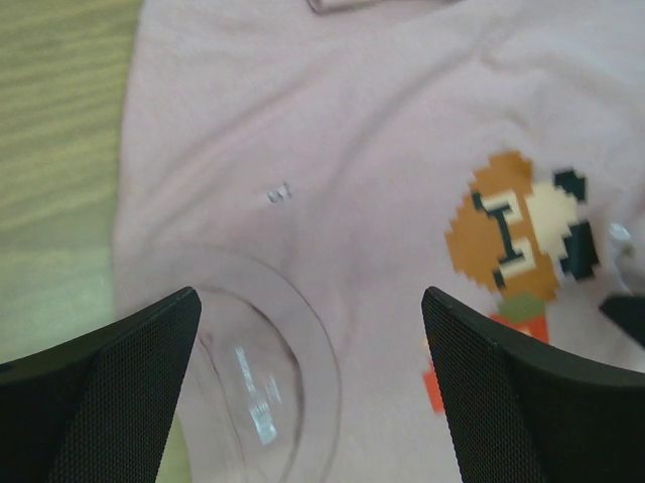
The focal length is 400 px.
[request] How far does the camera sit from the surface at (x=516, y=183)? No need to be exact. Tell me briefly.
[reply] 27 cm or so.
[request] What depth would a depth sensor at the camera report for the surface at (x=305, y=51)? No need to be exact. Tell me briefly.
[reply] Estimated at 23 cm.
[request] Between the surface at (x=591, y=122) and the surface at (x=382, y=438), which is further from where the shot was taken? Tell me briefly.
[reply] The more distant is the surface at (x=591, y=122).
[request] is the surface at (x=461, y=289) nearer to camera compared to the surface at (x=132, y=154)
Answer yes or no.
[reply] no
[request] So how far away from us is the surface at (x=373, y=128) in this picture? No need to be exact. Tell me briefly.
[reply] 24 cm or so.
